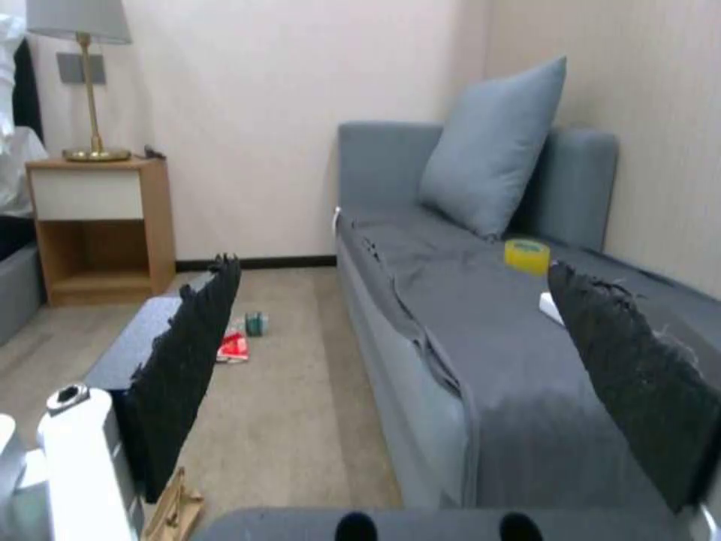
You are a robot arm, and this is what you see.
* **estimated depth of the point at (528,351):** 628 millimetres
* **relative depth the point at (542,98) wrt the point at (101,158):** -259 millimetres
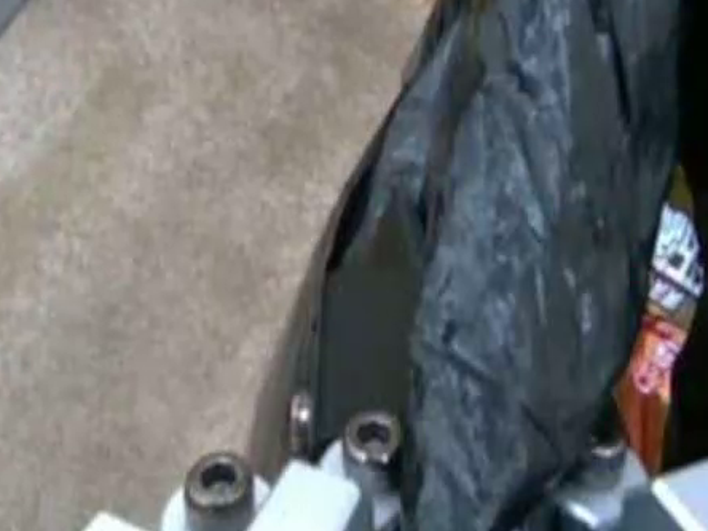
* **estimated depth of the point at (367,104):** 634 millimetres
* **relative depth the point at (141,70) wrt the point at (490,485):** 519 millimetres
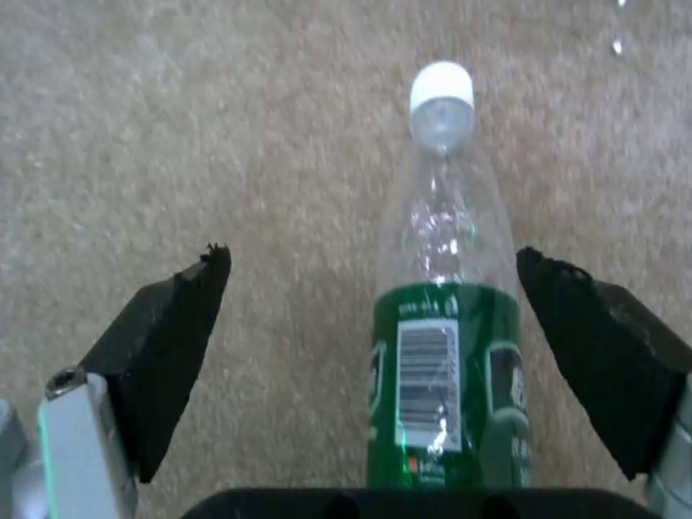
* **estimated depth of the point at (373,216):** 189 millimetres
